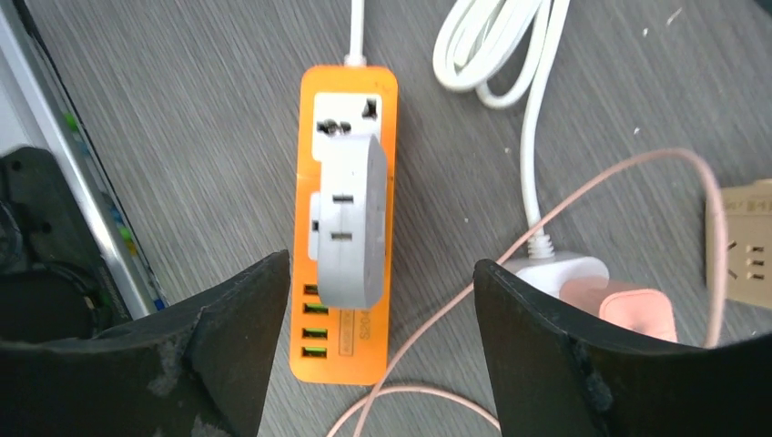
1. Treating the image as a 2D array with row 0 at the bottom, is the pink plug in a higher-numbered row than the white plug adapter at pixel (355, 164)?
No
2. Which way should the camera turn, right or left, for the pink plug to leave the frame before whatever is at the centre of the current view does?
Left
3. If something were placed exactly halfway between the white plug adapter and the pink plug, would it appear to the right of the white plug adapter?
Yes
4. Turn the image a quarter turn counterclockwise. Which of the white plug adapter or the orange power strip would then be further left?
The white plug adapter
